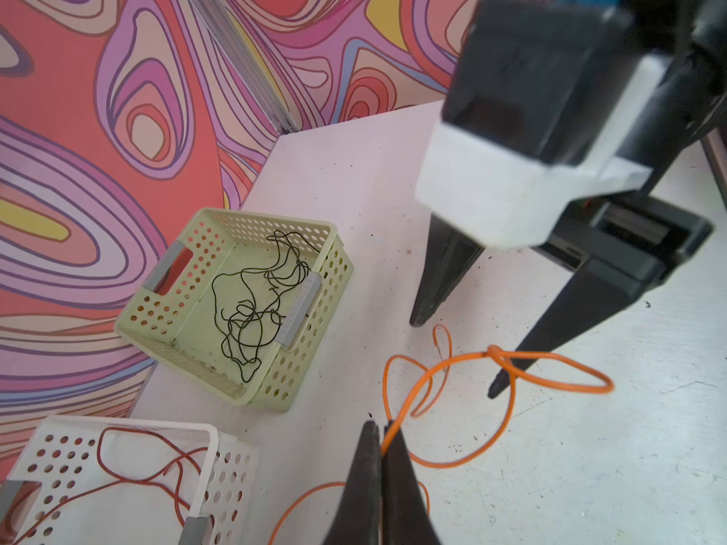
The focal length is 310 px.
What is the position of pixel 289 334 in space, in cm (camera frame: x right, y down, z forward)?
(-7.5, 5.9, 31.8)

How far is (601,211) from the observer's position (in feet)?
0.37

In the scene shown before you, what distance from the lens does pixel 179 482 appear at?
1.219 feet

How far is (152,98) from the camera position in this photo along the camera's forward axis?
52.8cm

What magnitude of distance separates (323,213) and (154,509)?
1.388 feet

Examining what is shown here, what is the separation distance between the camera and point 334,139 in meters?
0.63

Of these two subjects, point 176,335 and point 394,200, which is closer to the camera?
point 394,200

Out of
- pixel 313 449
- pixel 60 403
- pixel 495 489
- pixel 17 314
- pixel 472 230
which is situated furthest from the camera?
pixel 60 403

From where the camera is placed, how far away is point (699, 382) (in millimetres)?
232

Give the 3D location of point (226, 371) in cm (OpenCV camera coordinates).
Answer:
(-18.8, 12.7, 43.2)

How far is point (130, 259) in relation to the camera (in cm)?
50.7

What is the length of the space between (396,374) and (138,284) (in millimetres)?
450

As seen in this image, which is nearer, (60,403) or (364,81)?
(60,403)

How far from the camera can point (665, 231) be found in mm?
105

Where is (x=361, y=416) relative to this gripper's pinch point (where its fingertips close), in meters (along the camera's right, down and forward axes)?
(-0.005, 0.094, 0.233)

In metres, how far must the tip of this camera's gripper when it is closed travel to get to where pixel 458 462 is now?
0.22

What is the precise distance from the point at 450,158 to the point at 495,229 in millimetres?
19

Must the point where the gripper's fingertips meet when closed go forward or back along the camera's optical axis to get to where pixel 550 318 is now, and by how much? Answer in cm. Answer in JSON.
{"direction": "forward", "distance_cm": 3.0}

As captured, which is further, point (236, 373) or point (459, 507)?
point (236, 373)

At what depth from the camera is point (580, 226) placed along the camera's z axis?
11.6 centimetres

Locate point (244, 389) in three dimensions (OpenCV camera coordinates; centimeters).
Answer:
(-14.5, 13.3, 38.3)

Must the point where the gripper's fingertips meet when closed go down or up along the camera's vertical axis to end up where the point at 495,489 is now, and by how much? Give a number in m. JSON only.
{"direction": "down", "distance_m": 0.122}

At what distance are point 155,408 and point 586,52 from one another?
0.57 metres

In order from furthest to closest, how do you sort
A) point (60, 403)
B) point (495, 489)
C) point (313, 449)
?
point (60, 403) → point (313, 449) → point (495, 489)

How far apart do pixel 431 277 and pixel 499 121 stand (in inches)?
4.09

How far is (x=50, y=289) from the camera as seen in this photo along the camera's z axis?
43.0cm

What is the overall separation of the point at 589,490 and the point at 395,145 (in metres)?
0.50
